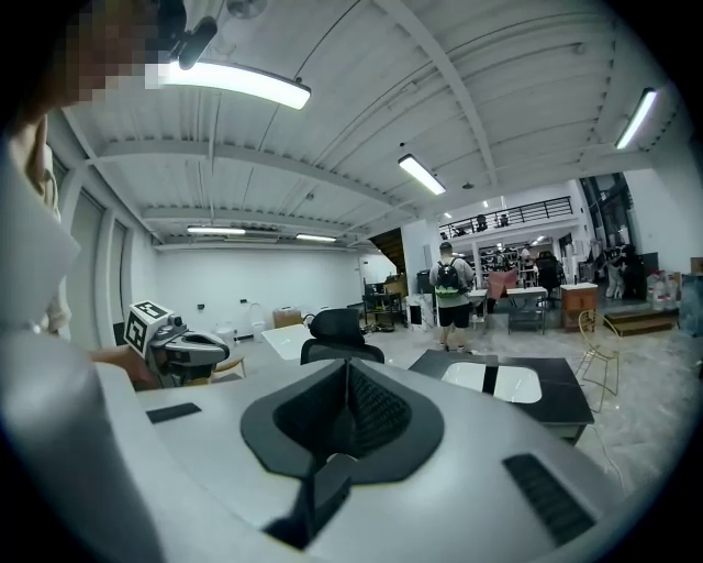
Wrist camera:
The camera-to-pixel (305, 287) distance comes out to 5.28 meters.
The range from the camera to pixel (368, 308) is 5.02 meters.
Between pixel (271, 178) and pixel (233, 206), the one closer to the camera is pixel (271, 178).
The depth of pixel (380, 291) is 5.13 meters.
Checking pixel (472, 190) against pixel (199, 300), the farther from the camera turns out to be pixel (199, 300).
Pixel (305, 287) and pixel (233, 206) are 3.20 meters apart.
